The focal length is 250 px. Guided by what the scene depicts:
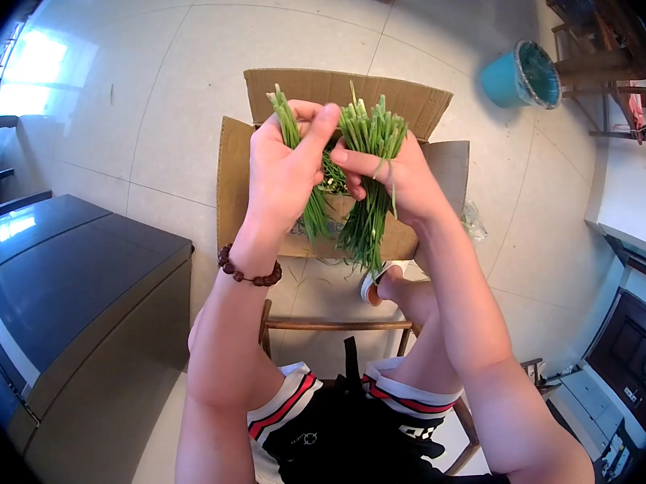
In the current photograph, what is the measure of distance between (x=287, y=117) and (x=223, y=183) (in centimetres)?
20.9

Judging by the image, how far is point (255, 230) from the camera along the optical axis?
21.6 cm

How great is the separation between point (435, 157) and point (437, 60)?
58.9 centimetres

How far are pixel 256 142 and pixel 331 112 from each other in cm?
7.2

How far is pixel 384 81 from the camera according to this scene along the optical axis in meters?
0.339

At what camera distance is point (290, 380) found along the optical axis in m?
0.405

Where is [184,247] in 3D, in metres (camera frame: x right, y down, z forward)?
(-0.473, 0.022, 0.757)

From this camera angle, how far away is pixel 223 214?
1.211 feet

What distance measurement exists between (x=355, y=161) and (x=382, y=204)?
0.068 m

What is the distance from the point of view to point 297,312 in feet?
3.052

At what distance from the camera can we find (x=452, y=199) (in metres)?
0.414

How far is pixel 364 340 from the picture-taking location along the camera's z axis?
109.0 cm

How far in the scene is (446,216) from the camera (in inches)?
9.02

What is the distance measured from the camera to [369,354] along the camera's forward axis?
1.093m

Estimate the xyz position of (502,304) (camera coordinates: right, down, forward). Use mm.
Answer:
(868, 313, 949)

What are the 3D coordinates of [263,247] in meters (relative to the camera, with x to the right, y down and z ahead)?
(-0.054, 0.005, 0.220)
